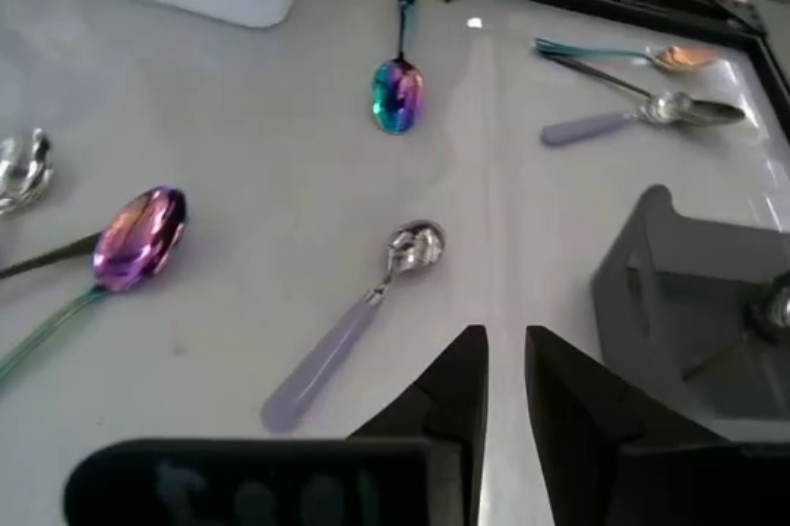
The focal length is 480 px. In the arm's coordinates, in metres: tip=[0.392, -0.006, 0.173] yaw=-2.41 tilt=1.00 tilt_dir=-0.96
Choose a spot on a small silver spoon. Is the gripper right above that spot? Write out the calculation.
Small silver spoon: pixel (416, 243)
Spot straight below the gripper: (420, 493)
Offset right in the picture ≈ -0.013 m
Offset up in the picture ≈ 0.154 m
Picture right, in the arm's axes = (cos(yaw), sin(yaw)) = (cos(-2.41), sin(-2.41)) = (-0.744, -0.668)
Picture up, in the arm's axes = (-sin(yaw), cos(yaw)) = (0.668, -0.744)
Move = offset right * picture right + offset up * picture up = -0.013 * (-0.744, -0.668) + 0.154 * (0.668, -0.744) = (0.113, -0.106) m
Target = tip + move = (0.392, -0.006) + (0.113, -0.106) = (0.505, -0.112) m
Length of the move = sqrt(0.113^2 + (-0.106)^2) = 0.155 m
Lined up (within 0.02 m)? 0.155 >= 0.02, so no
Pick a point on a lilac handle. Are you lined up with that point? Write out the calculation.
Lilac handle: pixel (299, 389)
Spot straight below the gripper: (420, 493)
Offset right in the picture ≈ -0.071 m
Offset up in the picture ≈ 0.049 m
Picture right, in the arm's axes = (cos(yaw), sin(yaw)) = (cos(-2.41), sin(-2.41)) = (-0.744, -0.668)
Picture up, in the arm's axes = (-sin(yaw), cos(yaw)) = (0.668, -0.744)
Move = offset right * picture right + offset up * picture up = -0.071 * (-0.744, -0.668) + 0.049 * (0.668, -0.744) = (0.086, 0.011) m
Target = tip + move = (0.392, -0.006) + (0.086, 0.011) = (0.478, 0.005) m
Length of the move = sqrt(0.086^2 + 0.011^2) = 0.087 m
Lined up (within 0.02 m)? 0.087 >= 0.02, so no
